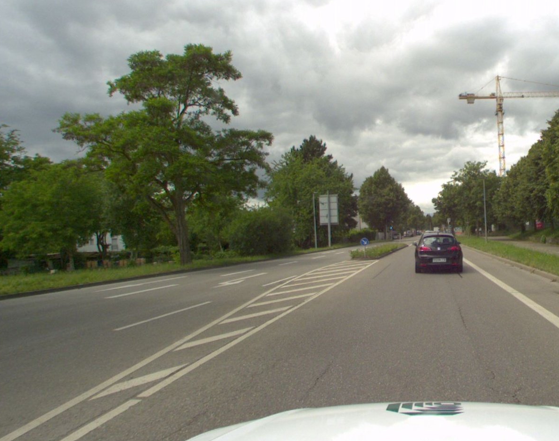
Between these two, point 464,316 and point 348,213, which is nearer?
point 464,316

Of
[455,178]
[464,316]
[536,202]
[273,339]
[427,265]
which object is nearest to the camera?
[273,339]

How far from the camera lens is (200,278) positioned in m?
18.7

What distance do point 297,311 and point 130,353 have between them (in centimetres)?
309

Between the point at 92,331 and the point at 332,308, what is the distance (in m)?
3.90

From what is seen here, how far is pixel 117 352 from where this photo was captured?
6.72 metres

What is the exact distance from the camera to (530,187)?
36.4 meters

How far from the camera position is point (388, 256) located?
25927mm

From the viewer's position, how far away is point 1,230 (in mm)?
62973

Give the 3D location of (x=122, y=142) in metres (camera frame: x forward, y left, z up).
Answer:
(22.39, 6.15, 3.24)

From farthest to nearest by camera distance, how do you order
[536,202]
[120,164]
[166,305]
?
[536,202] → [120,164] → [166,305]

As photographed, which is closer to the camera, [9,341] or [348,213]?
[9,341]

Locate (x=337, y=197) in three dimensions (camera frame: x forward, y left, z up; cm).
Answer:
(5445, -716, 268)

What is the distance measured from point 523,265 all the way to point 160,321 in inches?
501

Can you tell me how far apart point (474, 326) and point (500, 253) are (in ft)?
55.3

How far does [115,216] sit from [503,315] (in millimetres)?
58929

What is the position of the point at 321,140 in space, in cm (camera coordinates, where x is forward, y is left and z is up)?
(6777, -655, 1144)

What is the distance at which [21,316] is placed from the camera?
1128 centimetres

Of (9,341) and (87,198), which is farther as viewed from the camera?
(87,198)

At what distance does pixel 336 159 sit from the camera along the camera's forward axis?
68.4 metres

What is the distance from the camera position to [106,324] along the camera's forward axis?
9.16 m

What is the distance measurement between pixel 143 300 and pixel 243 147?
17.3 m

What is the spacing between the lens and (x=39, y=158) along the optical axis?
266ft
